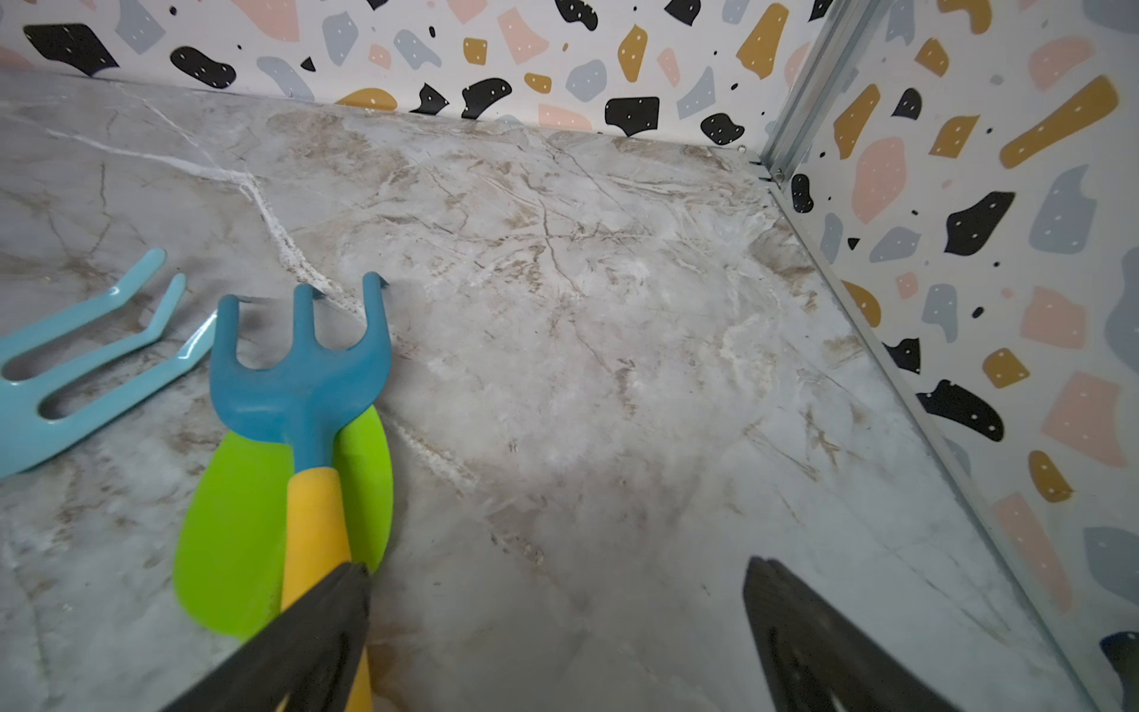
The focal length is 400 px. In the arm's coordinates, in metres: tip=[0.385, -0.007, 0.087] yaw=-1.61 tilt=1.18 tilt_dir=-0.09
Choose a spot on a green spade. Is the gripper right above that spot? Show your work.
Green spade: pixel (233, 524)
Going straight down, the gripper lands at: (540, 631)
Gap right in the picture: about -0.115 m
Gap up in the picture: about 0.027 m
Picture right, in the arm's axes = (cos(yaw), sin(yaw)) = (cos(-1.61), sin(-1.61)) = (-0.039, -0.999)
Picture up, in the arm's axes = (-sin(yaw), cos(yaw)) = (0.999, -0.039)
Move = gap right * picture right + gap up * picture up = -0.115 * (-0.039, -0.999) + 0.027 * (0.999, -0.039) = (0.031, 0.114) m
Goal = tip + move = (0.385, -0.007) + (0.031, 0.114) = (0.416, 0.107) m
Distance to move = sqrt(0.031^2 + 0.114^2) = 0.118 m
Lined up (within 0.02 m)? 0.118 >= 0.02, so no
